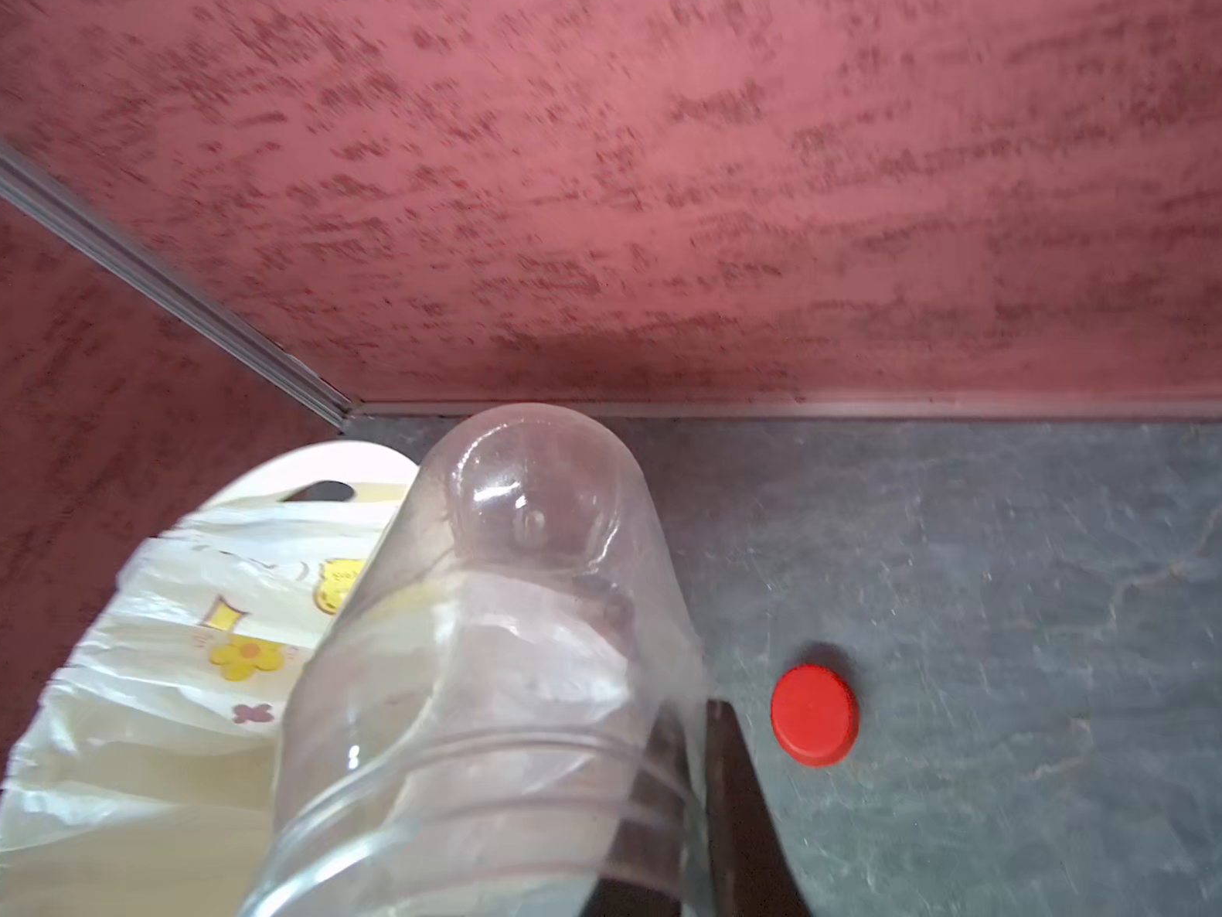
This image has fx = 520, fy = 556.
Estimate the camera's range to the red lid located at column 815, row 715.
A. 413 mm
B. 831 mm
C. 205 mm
A.
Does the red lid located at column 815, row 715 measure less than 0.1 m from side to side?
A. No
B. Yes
B.
